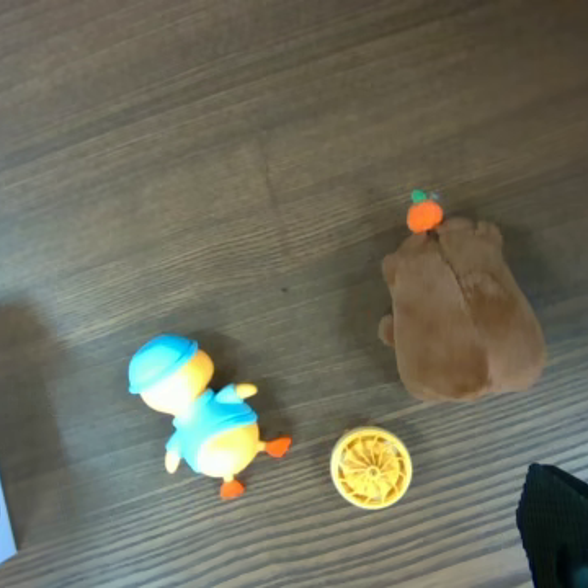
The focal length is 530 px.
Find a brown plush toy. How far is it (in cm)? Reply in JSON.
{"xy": [459, 329], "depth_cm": 28.4}
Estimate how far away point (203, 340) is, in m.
0.385
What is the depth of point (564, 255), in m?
0.364
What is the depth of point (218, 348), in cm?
38.3
